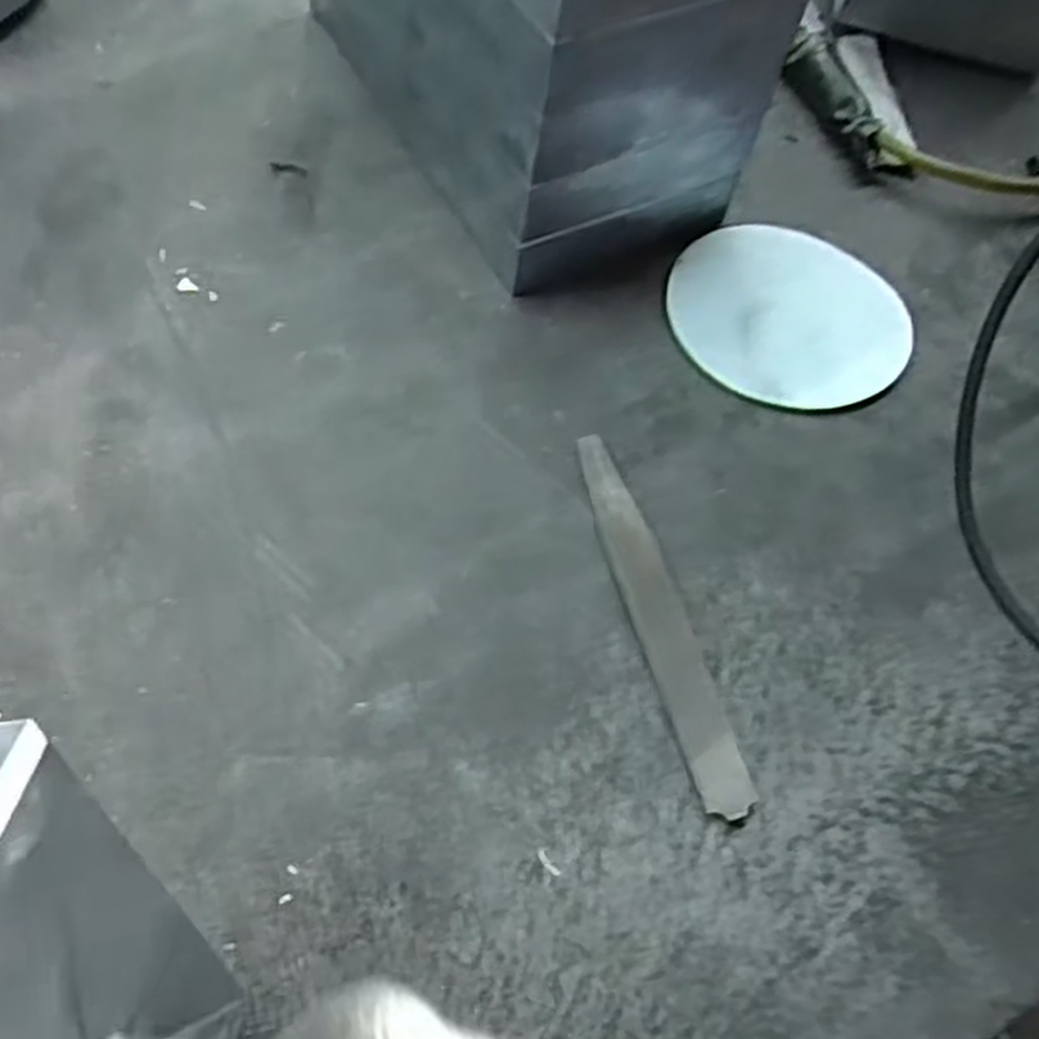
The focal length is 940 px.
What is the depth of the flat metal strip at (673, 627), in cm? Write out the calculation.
Edge pixels: (589, 436), (737, 820)
Actual size parallel to the image plane ≈ 16.5 cm
Size in pixels = √((737 − 589)² + (820 − 436)²) = 412 px
Depth = focal length × actual size ÷ size in pixels = 940 × 16.5 ÷ 412 = 37.6 cm
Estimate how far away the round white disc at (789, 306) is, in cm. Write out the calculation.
Edge pixels: (667, 320), (913, 322)
Actual size parallel to the image plane ≈ 12.3 cm
Size in pixels = √((913 − 667)² + (322 − 320)²) = 246 px
Depth = focal length × actual size ÷ size in pixels = 940 × 12.3 ÷ 246 = 47.0 cm
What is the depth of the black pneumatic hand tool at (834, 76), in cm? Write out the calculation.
Edge pixels: (797, 27), (876, 149)
Actual size parallel to the image plane ≈ 8.5 cm
Size in pixels = √((876 − 797)² + (149 − 27)²) = 145 px
Depth = focal length × actual size ÷ size in pixels = 940 × 8.5 ÷ 145 = 55.1 cm
